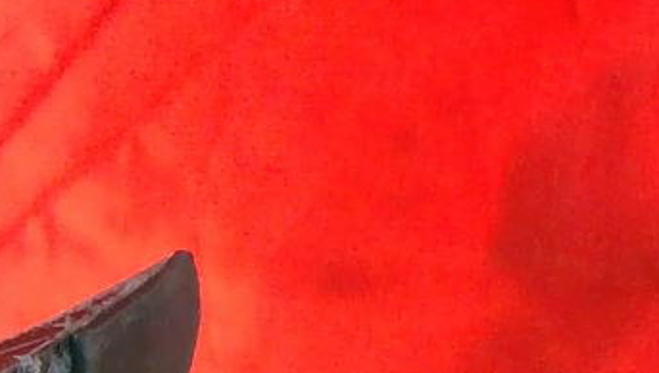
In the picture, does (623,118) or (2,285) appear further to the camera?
(2,285)

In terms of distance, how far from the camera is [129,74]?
0.169 m

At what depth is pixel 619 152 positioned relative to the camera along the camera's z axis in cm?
14.7

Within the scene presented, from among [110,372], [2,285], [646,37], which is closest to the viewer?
[110,372]

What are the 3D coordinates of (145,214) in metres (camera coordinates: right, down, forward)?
(-0.037, 0.006, 0.178)

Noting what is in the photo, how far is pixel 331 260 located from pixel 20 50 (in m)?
0.074

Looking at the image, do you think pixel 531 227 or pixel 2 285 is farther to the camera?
pixel 2 285

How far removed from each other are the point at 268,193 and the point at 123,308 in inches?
2.05

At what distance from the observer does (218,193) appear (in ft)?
0.563

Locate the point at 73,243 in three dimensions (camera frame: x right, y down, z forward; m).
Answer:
(-0.052, 0.012, 0.185)

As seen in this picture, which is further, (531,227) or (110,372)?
(531,227)

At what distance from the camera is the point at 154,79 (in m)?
0.168

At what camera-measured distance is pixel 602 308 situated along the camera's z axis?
6.17 inches

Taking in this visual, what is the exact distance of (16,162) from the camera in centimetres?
18.3

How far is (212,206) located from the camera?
17.3 cm

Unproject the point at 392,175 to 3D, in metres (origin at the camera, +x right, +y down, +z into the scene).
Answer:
(0.013, -0.002, 0.160)

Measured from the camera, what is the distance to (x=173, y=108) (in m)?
0.169

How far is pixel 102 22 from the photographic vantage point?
16.8 cm

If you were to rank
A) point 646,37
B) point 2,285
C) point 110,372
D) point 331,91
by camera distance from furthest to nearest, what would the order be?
point 2,285
point 331,91
point 646,37
point 110,372

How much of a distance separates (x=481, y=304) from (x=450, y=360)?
0.047ft

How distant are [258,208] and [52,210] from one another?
0.147 feet

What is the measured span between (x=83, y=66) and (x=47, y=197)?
1.17 inches
